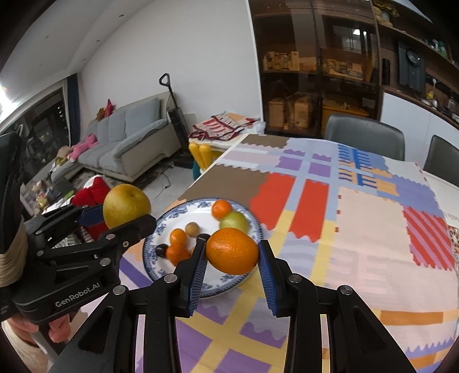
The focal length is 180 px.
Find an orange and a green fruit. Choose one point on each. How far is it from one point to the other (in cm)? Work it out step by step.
Orange: pixel (231, 251), depth: about 10.3 cm
Green fruit: pixel (235, 219), depth: about 28.2 cm
Gap across the image: about 0.5 cm
Depth gap = 28.2 - 10.3 = 17.9 cm
Straight-line distance = sqrt(gap across the image^2 + depth gap^2) = sqrt(0.5^2 + 17.9^2) = 17.9 cm
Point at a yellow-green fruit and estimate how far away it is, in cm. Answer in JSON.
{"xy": [125, 203], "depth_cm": 13.1}
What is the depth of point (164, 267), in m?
0.266
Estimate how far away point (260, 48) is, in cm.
88.6
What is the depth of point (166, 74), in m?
1.373
